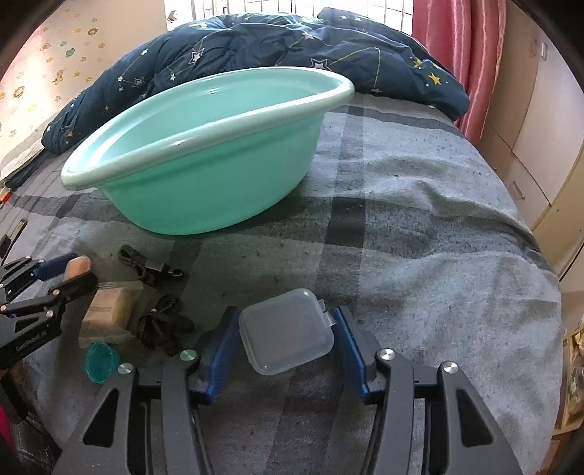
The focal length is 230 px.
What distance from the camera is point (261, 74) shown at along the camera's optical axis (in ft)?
0.73

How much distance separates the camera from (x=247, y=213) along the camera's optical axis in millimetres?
158

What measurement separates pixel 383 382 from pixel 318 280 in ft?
0.27

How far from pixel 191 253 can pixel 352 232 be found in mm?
121

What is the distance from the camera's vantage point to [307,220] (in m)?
0.17

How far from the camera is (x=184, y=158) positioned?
92 millimetres

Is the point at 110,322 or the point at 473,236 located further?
the point at 473,236

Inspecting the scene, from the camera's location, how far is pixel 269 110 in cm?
8.4

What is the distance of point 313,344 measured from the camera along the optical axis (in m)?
0.10

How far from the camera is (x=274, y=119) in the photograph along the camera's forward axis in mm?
84

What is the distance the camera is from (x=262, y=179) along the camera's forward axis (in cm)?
13.6

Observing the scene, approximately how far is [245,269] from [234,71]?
0.903 ft

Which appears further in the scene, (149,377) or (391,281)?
(391,281)

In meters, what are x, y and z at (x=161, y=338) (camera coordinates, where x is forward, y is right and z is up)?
(0.114, -0.077, -0.051)

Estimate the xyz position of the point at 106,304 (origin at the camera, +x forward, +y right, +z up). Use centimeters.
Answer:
(11.8, -12.9, -3.6)

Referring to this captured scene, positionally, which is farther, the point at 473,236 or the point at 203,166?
the point at 473,236

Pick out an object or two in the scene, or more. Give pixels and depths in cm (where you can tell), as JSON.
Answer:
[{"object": "navy star-print duvet", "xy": [277, 48]}, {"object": "grey plaid bed cover", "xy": [420, 234], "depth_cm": 15.7}, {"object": "empty clear plastic case", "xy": [287, 336]}, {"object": "pink curtain", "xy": [471, 55]}]

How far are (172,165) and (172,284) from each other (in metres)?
0.09
